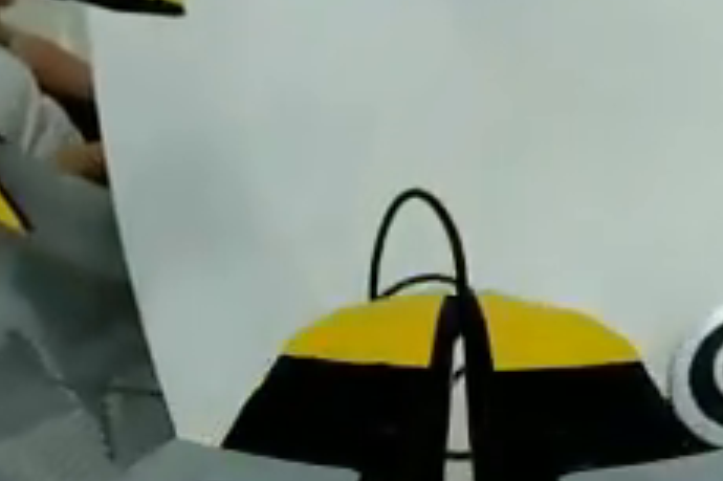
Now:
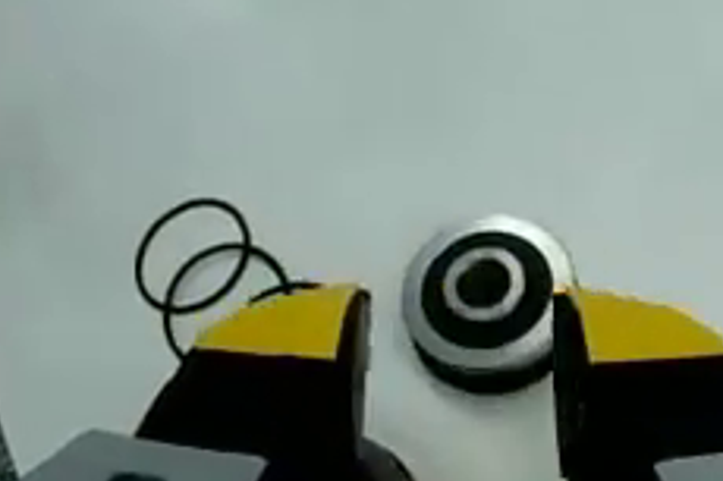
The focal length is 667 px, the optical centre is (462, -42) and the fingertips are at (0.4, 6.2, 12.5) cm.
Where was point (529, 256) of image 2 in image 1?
out of view
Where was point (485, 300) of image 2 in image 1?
out of view
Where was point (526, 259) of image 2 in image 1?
out of view
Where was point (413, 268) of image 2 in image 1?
[682, 347]
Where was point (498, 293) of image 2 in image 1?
out of view
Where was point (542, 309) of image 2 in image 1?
out of view
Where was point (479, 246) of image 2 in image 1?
out of view
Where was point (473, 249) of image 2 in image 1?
out of view
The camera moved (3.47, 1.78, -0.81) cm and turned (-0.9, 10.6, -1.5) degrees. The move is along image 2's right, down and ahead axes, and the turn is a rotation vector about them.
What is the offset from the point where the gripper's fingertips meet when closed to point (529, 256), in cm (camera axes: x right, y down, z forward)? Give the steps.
Same point in image 1: out of view, so can't triangulate
Estimated depth: about 14.6 cm
Right of the camera: about 1.6 cm
Down from the camera: about 7.0 cm
Offset = (right, down, depth) - fingertips = (1.6, 7.0, 14.6) - (0.4, 6.2, 12.5) = (1.2, 0.8, 2.1) cm
If I closed now, would that point be between the fingertips? no
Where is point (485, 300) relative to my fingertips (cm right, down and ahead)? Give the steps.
Same point in image 1: out of view, so can't triangulate
Estimated depth: about 14.0 cm
Right of the camera: about 0.5 cm
Down from the camera: about 7.9 cm
Offset = (right, down, depth) - fingertips = (0.5, 7.9, 14.0) - (0.4, 6.2, 12.5) = (0.1, 1.7, 1.5) cm
If I closed now, would that point be between the fingertips? maybe
